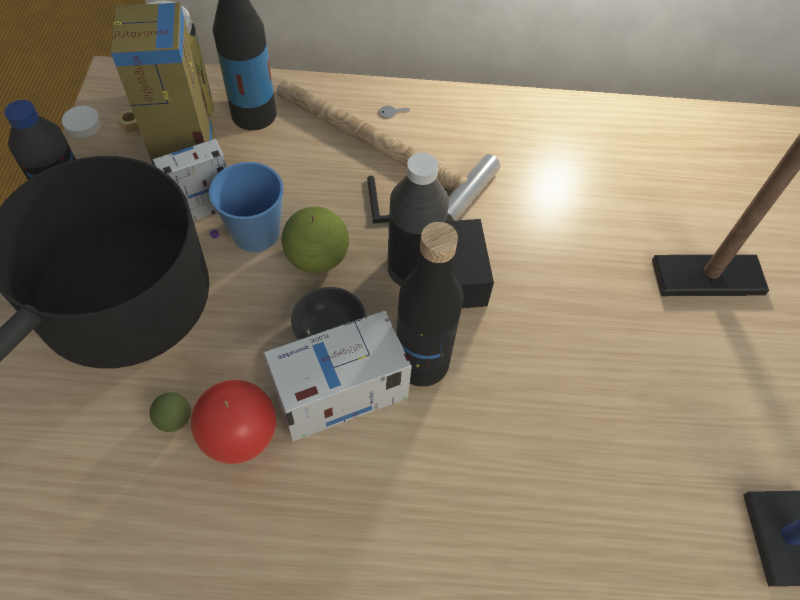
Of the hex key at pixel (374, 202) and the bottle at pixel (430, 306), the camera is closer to the bottle.
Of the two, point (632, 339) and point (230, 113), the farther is point (230, 113).
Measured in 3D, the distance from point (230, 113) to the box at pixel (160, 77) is 19.7 cm.
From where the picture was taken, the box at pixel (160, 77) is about 78.3 cm away.
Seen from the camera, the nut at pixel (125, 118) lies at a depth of 95.8 cm.
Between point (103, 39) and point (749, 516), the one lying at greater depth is point (103, 39).
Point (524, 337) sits 81.8 cm from the camera.
